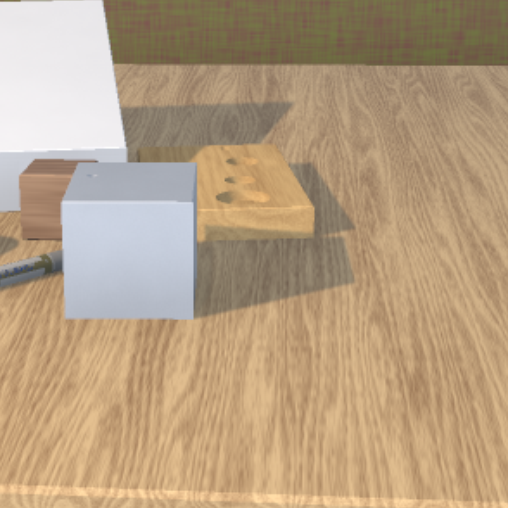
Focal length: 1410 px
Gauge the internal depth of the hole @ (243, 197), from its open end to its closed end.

0.5 cm

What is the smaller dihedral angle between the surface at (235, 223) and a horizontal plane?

90 deg

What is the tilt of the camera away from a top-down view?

72 deg

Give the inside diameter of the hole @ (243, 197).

2.7 cm

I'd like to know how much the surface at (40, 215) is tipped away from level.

90 deg

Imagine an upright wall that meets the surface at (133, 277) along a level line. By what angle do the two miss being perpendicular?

90 deg

